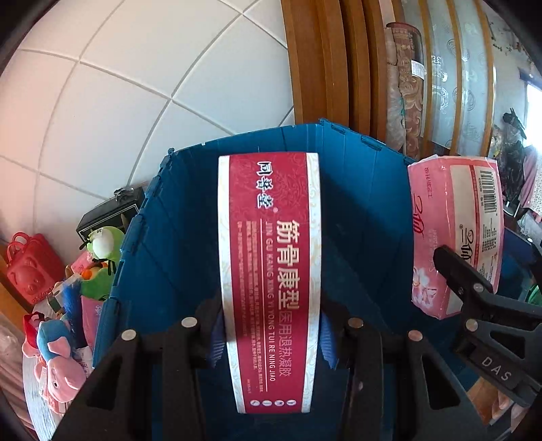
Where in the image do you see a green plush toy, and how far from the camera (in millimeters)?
(102, 258), 384 millimeters

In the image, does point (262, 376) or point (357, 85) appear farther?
point (357, 85)

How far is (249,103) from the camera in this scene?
638 millimetres

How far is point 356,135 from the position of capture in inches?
13.51

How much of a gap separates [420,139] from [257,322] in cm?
128.2

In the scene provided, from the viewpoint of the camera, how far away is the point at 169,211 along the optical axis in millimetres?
282

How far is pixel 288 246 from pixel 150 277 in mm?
159

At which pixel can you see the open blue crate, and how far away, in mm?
(366, 204), 365 mm

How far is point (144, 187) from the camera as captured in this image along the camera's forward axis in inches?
24.56

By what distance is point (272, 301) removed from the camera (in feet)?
0.30

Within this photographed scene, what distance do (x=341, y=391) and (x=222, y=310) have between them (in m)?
0.32

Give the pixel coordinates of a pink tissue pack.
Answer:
[451,231]

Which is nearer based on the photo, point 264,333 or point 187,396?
point 187,396

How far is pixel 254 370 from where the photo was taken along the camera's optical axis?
91 mm

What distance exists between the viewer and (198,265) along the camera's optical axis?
1.096ft

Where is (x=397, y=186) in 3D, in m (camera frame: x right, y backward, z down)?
(0.198, -0.276, -0.067)

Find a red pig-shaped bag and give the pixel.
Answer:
(30, 268)

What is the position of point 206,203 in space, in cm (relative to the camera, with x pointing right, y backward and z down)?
(-16.2, -51.1, -6.6)

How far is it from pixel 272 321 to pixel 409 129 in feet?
3.81

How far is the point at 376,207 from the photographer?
1.113ft

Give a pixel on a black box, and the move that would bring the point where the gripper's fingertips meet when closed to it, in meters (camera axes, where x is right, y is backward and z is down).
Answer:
(112, 210), offset (-0.478, -0.364, -0.092)

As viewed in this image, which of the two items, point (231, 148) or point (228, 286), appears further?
point (231, 148)
